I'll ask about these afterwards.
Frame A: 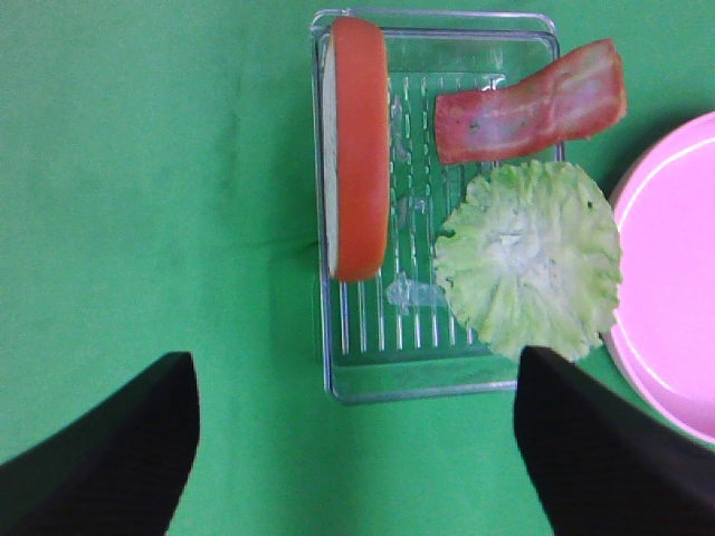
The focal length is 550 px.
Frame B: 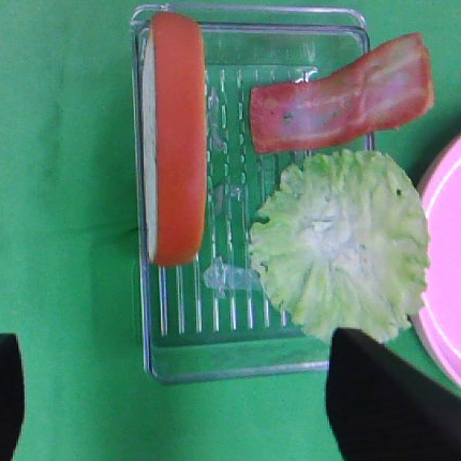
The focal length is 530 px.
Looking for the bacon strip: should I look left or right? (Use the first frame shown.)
right
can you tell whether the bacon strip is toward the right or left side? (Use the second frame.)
right
